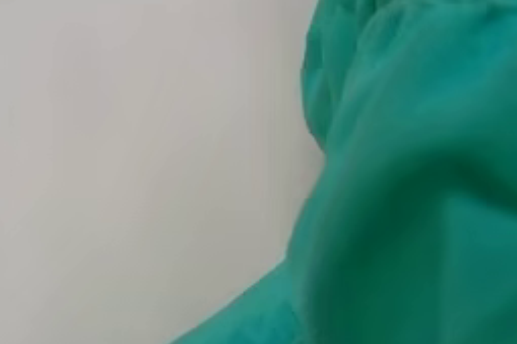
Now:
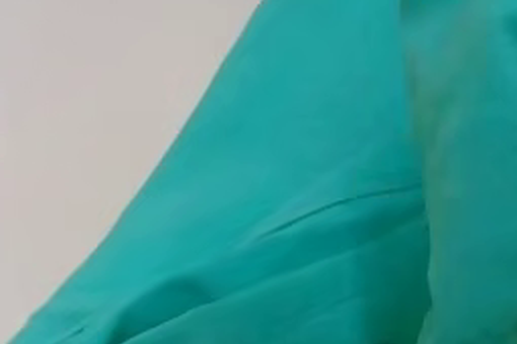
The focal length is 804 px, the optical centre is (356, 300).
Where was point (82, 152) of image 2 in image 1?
[4, 108]
